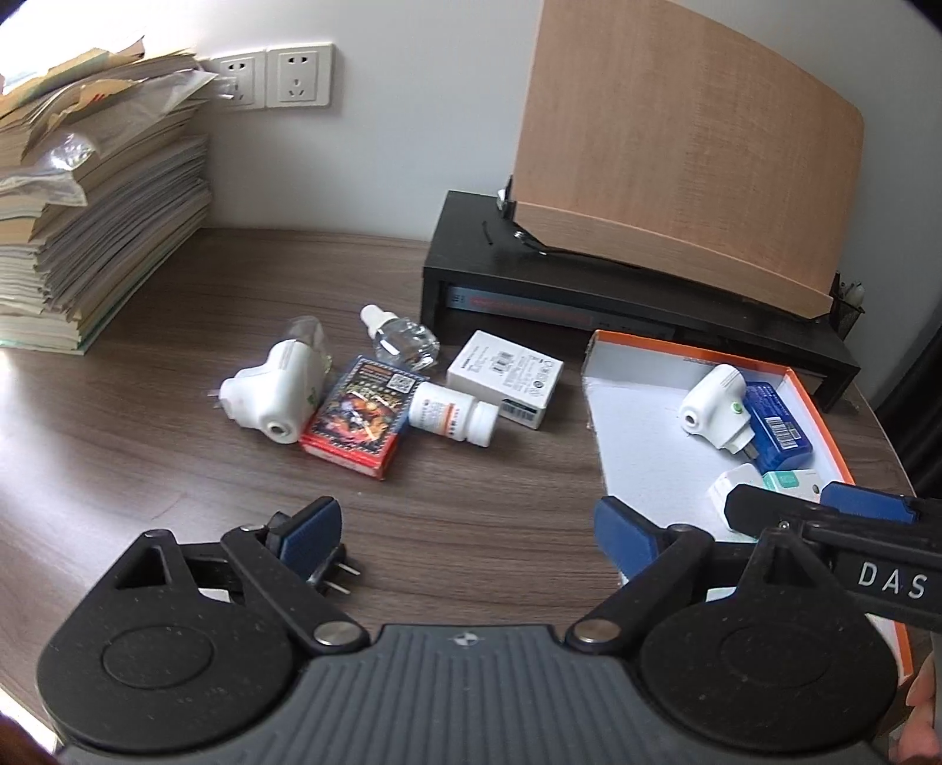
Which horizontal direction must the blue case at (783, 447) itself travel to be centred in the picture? left
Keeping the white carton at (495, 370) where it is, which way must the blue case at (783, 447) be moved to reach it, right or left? left
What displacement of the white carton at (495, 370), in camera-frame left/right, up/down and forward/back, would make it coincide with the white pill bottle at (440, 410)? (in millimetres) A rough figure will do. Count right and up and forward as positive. [-39, -29, -39]
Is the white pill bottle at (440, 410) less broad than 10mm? No.
